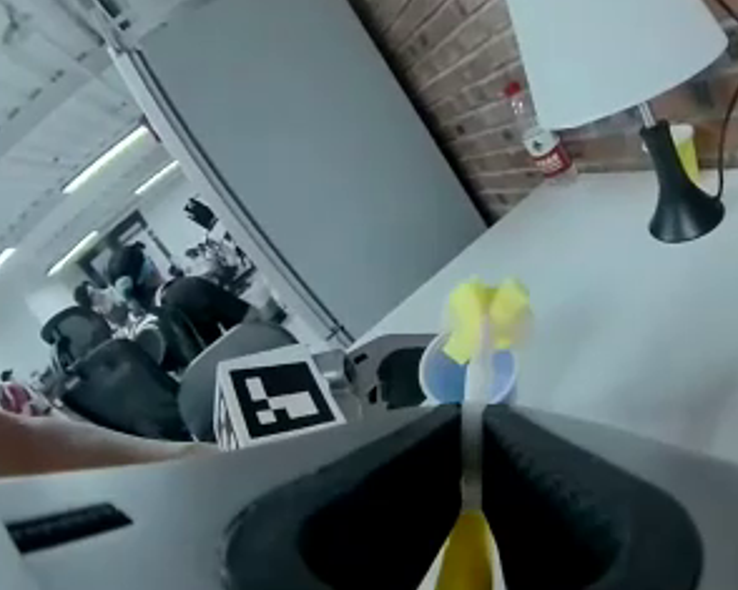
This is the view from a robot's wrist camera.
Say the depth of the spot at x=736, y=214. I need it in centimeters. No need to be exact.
29 centimeters.
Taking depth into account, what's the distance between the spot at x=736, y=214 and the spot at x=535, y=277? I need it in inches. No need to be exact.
11 inches.
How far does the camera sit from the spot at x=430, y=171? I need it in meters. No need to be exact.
0.95 meters.
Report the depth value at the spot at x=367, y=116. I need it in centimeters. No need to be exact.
87 centimeters.
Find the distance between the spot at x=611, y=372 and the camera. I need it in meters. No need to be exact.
0.30 meters.
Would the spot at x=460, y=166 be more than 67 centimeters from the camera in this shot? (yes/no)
Yes.
